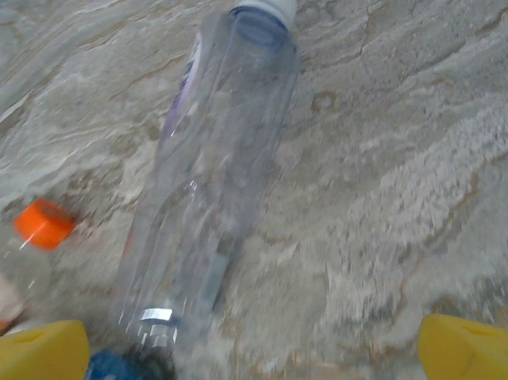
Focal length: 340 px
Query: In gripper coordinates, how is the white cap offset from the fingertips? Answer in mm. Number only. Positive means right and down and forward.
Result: [17, -87, 119]
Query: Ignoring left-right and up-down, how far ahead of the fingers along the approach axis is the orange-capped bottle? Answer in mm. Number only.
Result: 104
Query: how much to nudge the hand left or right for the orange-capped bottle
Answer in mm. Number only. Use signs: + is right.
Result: -150
